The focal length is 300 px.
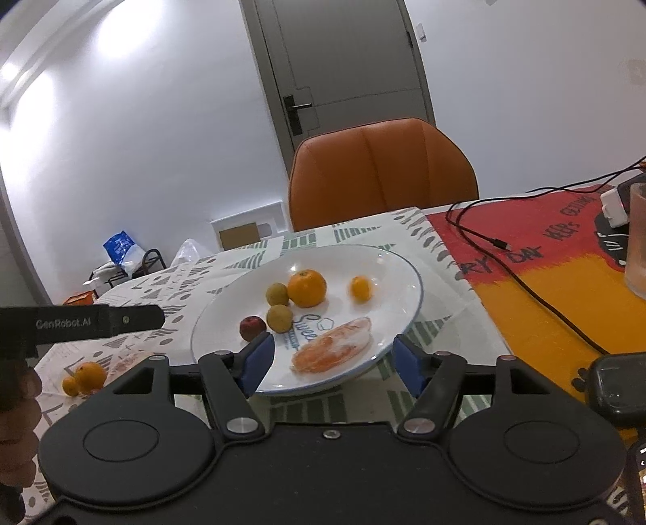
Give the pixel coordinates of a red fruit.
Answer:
(252, 328)

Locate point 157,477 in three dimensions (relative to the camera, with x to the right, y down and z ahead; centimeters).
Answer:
(-3.0, 3.6, 3.6)

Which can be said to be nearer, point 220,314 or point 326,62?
point 220,314

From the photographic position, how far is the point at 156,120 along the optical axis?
1425 millimetres

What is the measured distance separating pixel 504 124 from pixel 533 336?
3.230 feet

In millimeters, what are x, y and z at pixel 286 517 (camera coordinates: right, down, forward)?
(-7, 38, 34)

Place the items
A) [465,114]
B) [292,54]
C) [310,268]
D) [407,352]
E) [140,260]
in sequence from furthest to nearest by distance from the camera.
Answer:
[140,260]
[292,54]
[465,114]
[310,268]
[407,352]

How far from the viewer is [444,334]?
0.724ft

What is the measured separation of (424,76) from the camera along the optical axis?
137.7 centimetres

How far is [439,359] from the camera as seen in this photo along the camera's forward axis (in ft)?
0.292

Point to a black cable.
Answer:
[528, 290]

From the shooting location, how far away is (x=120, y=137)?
4.718ft

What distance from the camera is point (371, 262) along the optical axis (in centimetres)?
29.8

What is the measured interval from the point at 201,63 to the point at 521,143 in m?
1.640

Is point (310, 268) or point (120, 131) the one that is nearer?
point (310, 268)

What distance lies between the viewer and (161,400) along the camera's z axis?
2.40 inches

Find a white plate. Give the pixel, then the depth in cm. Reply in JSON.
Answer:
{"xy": [404, 279], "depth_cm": 25.7}

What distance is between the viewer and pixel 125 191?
159.9 cm

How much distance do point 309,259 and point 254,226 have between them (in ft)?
4.768

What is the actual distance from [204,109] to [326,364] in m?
1.712
